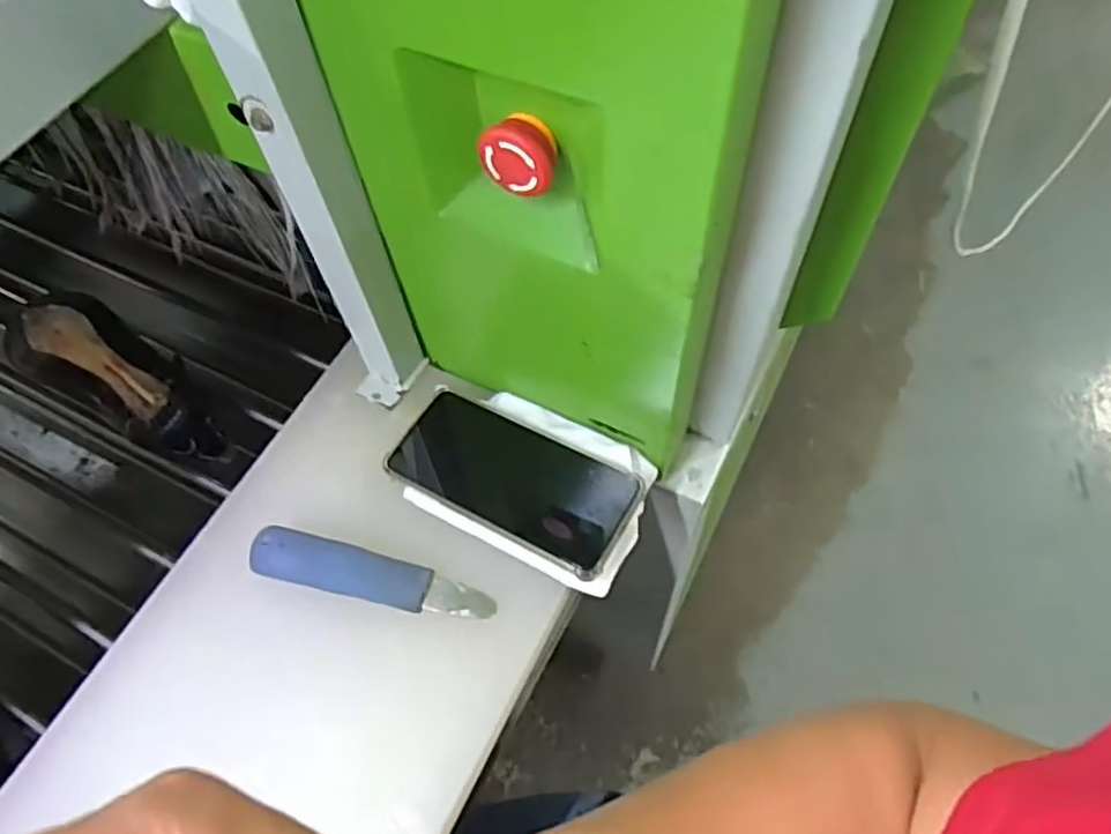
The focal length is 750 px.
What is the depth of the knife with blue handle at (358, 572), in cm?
46.4
